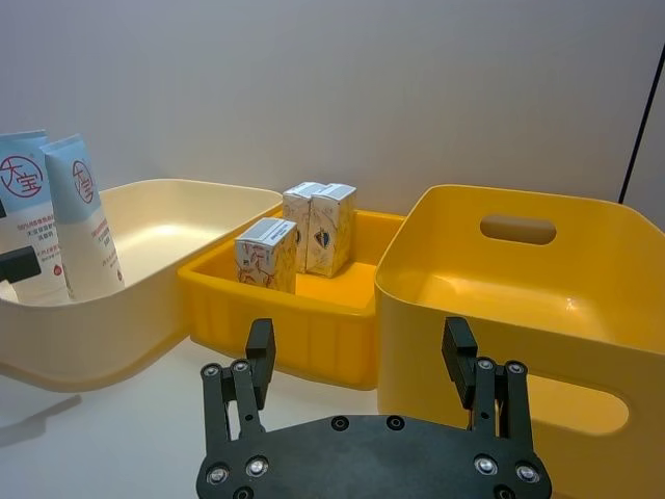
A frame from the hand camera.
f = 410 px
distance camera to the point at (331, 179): 54 cm
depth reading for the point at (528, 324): 43 cm
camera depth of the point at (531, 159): 44 cm
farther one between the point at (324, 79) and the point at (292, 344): The point at (324, 79)
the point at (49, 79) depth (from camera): 65 cm
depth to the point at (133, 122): 62 cm
